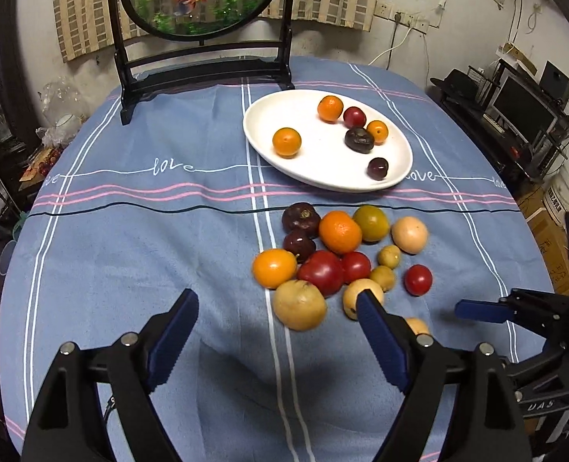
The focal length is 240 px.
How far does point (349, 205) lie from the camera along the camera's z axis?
27.9 cm

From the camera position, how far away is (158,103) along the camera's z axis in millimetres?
387

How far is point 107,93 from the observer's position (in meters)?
0.827

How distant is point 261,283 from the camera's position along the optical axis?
0.205 metres

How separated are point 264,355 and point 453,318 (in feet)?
0.683

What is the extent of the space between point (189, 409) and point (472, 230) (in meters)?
0.410

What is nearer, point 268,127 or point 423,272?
point 423,272

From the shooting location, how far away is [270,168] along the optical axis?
0.302 meters

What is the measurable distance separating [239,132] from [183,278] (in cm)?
23.7

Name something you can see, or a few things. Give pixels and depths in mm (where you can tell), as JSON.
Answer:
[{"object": "white oval plate", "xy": [318, 152], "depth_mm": 321}, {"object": "round goldfish panel", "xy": [198, 7]}, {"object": "round table", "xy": [121, 253], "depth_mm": 213}, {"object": "yellow fruit", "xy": [300, 305], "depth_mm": 173}]

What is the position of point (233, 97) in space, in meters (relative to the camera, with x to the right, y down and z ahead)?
(-0.097, -0.261, 0.408)

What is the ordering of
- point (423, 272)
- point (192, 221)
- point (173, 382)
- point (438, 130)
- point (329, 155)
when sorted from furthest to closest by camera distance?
point (438, 130)
point (329, 155)
point (192, 221)
point (423, 272)
point (173, 382)

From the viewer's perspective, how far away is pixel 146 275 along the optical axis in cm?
20.5

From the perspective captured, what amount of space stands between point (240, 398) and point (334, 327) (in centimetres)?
10.4

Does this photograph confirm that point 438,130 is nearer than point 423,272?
No

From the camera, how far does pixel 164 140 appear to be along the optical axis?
31.9 centimetres

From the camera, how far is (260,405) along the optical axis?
15.5 cm

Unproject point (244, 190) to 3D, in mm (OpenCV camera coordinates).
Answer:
(-47, -48, 275)
